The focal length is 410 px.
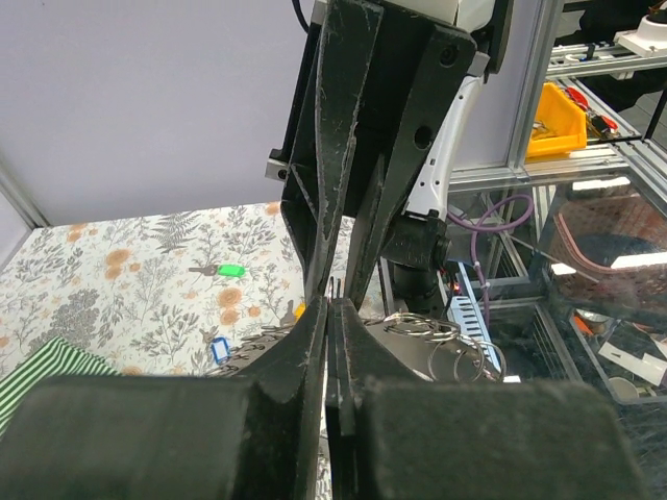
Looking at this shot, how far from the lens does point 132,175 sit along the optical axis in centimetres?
82.3

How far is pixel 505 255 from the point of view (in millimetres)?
654

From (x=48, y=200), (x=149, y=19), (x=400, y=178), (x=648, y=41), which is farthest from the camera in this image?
(x=648, y=41)

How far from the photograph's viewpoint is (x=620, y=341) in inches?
20.56

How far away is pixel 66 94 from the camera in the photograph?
27.79 inches

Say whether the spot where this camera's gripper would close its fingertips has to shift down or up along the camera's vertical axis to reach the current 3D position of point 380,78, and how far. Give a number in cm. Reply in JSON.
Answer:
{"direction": "up", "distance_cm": 9.3}

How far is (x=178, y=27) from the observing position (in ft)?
2.100

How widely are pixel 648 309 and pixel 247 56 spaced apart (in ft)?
2.364

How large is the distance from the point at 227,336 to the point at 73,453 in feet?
1.935

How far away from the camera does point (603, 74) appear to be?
1.090 meters

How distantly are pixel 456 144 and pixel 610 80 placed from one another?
995 mm

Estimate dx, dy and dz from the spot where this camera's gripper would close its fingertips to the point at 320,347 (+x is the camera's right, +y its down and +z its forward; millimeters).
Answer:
(0, 3, -53)

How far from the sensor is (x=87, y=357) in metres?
0.571

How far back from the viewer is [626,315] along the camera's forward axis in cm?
55.1

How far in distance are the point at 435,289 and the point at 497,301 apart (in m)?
0.092

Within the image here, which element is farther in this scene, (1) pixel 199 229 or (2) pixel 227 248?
(1) pixel 199 229

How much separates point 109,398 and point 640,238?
0.808 meters

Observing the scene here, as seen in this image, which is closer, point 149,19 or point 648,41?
point 149,19

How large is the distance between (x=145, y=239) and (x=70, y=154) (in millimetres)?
225

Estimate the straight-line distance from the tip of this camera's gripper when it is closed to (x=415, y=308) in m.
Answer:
0.458

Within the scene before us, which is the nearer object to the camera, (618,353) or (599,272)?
(618,353)

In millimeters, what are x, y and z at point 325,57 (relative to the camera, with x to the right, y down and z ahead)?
(-4, -76, 154)

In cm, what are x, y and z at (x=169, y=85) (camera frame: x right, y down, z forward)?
(-29.2, -29.7, 70.3)

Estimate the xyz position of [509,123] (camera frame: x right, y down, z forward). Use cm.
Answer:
(33.1, -25.3, 77.0)

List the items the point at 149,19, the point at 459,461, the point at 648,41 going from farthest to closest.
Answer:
the point at 648,41 → the point at 149,19 → the point at 459,461

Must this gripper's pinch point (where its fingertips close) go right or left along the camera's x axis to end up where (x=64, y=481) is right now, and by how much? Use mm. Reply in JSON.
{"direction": "left", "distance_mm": 16}

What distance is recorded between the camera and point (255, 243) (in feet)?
2.414
